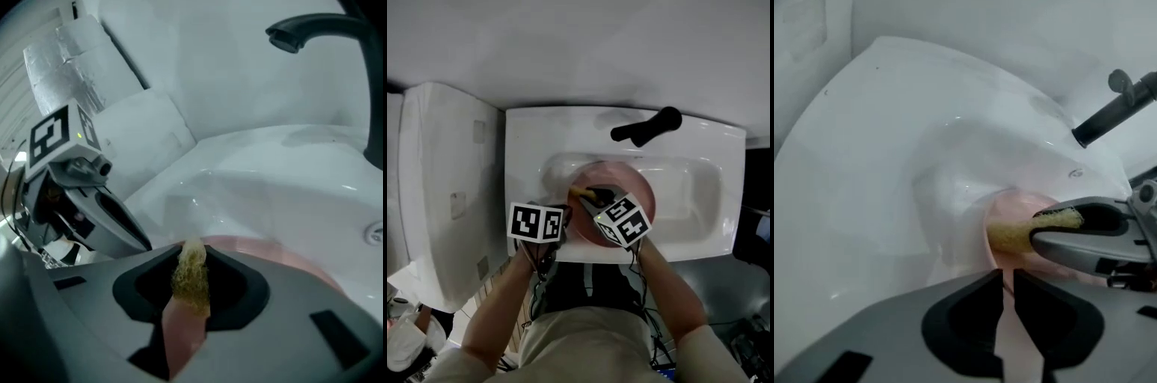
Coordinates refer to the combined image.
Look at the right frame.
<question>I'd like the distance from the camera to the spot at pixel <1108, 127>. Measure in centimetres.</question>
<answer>About 14.8 cm from the camera.</answer>
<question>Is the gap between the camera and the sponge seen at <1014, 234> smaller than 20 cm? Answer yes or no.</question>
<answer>yes</answer>
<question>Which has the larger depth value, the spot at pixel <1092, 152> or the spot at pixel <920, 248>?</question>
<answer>The spot at pixel <1092, 152> is further away.</answer>
